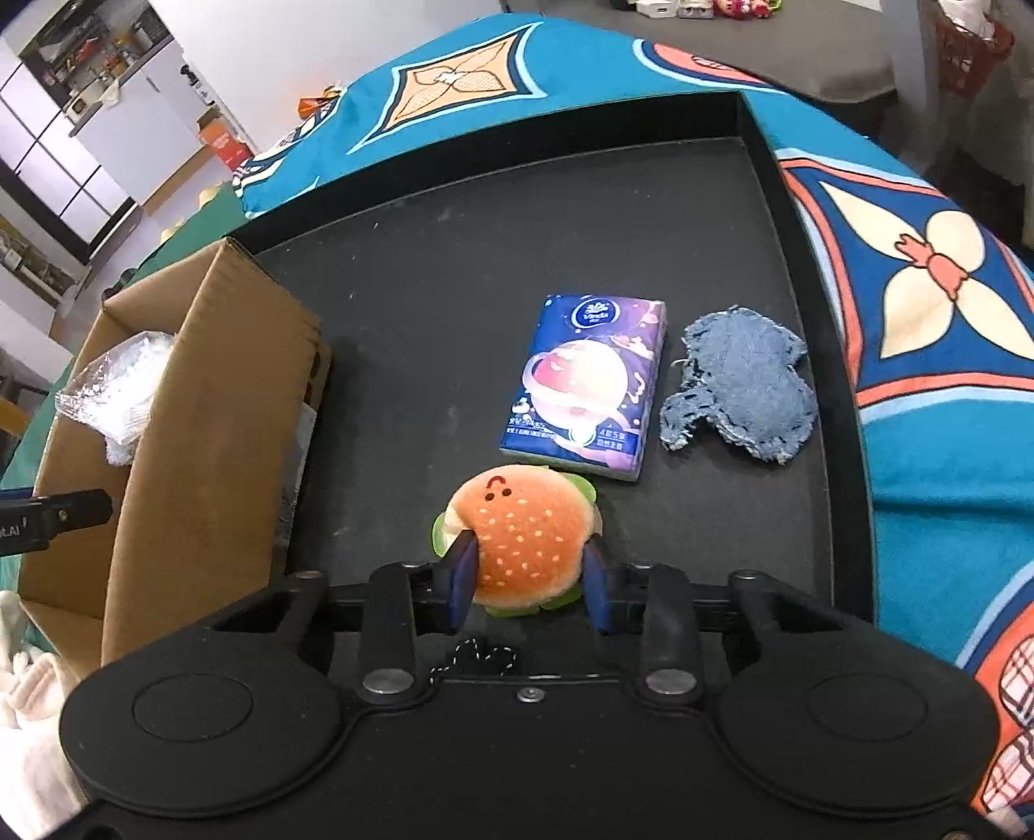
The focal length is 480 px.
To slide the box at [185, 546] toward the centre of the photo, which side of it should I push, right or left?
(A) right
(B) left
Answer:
B
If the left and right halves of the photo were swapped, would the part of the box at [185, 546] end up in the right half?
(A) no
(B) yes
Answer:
B
